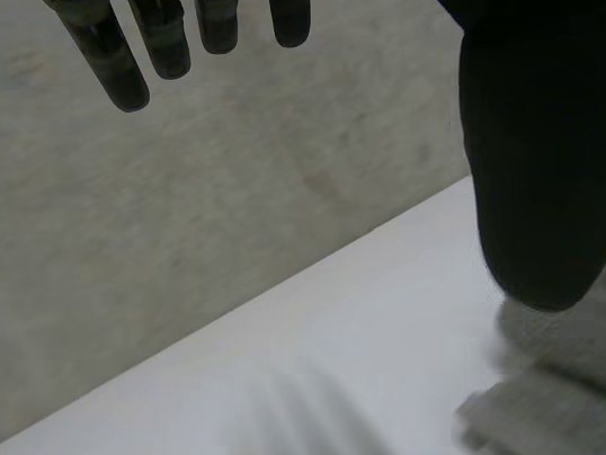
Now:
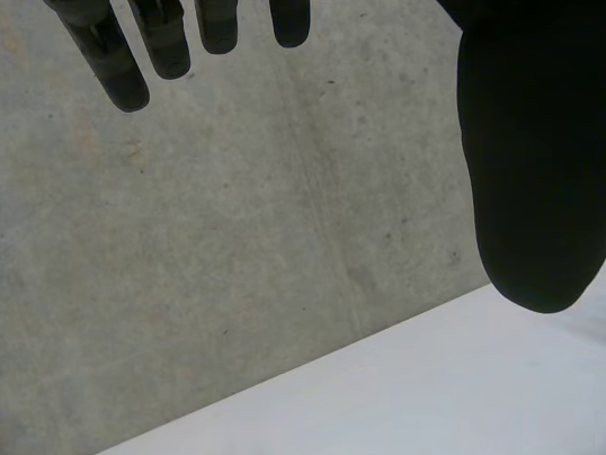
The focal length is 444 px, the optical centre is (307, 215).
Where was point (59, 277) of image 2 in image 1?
out of view
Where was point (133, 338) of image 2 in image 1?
[69, 282]
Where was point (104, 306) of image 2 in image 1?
[28, 251]
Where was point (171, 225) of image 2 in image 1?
[91, 149]
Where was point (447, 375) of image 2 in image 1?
[421, 265]
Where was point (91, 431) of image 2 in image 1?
[41, 391]
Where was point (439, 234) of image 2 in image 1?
[402, 128]
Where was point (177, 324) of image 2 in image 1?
[118, 261]
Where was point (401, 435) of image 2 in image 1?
[370, 331]
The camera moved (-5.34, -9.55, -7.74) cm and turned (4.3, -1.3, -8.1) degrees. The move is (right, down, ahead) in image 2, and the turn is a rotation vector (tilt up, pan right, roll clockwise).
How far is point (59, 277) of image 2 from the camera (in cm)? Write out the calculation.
Same point in image 1: out of view, so can't triangulate
Estimated depth ≈ 62.9 cm
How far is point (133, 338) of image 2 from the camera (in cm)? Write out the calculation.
Same point in image 1: (69, 282)
Lens distortion: small
Without the rotation = (69, 282) rotated by (-4.3, 1.3, 8.1) degrees = (70, 282)
Disparity in x = 70 - 133 = -63 px
Pixels from centre = 70 - 307 = -237 px
Depth = (focal length × move right - pixels from centre × move ahead) / disparity = (444 × (-5.34) - (-237) × (-7.74)) / (-63) = (-2370.96 - 1834.38) / (-63) = -4205.34 / (-63) = 66.8 cm
